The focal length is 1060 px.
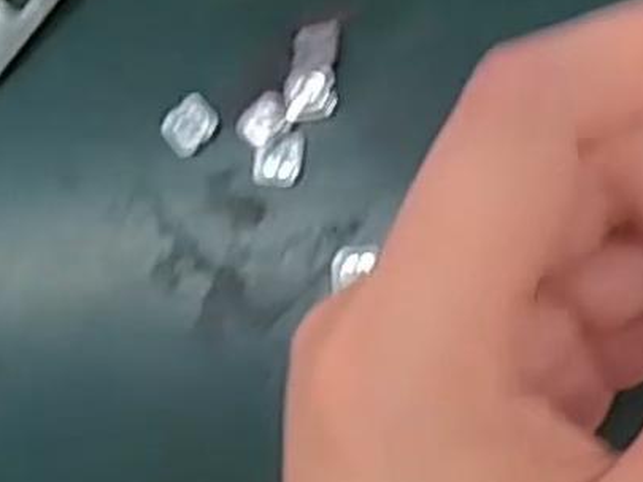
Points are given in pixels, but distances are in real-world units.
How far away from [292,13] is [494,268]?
0.435 ft

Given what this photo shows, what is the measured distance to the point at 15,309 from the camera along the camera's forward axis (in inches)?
10.05

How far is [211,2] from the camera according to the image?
0.244 m

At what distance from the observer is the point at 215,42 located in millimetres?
244

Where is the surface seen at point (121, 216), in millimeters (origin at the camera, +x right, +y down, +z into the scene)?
(-45, -6, 248)

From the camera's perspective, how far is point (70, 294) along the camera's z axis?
9.87 inches

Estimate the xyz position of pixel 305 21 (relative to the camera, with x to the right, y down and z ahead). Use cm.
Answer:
(-0.3, -5.0, 24.1)

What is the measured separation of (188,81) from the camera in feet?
0.805

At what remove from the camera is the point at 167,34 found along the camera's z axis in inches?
9.73

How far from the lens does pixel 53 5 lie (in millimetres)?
252

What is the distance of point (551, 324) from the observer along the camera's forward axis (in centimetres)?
15.7

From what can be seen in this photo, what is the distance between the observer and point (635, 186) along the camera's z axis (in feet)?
0.482

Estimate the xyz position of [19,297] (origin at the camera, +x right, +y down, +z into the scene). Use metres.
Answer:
(-0.069, 0.013, 0.254)
